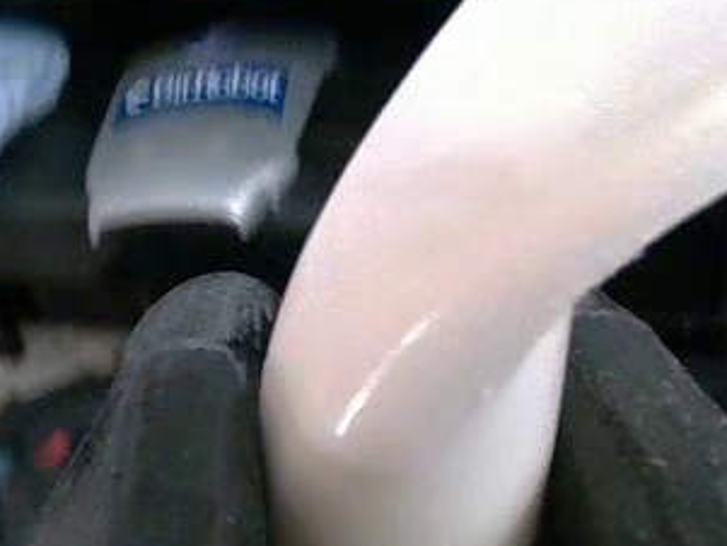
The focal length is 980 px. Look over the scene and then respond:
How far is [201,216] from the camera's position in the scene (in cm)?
68.9

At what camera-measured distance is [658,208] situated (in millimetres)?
85

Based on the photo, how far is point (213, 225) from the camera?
2.270 feet

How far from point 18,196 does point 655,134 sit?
764mm

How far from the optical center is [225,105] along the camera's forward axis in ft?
2.474

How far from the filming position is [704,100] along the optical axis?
0.083 m

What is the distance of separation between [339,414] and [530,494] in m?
0.015

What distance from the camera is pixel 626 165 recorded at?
0.085m

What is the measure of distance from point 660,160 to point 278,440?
41 millimetres

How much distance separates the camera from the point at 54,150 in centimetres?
81.5

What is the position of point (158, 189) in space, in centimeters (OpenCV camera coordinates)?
(-14.8, -6.1, 70.2)

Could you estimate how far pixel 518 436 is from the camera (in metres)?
0.063

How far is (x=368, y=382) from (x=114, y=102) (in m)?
0.784

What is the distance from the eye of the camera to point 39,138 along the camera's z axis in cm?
83.1

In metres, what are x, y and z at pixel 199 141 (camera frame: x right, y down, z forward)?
(-0.123, -0.098, 0.729)

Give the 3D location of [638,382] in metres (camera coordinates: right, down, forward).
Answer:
(0.020, 0.008, 0.073)
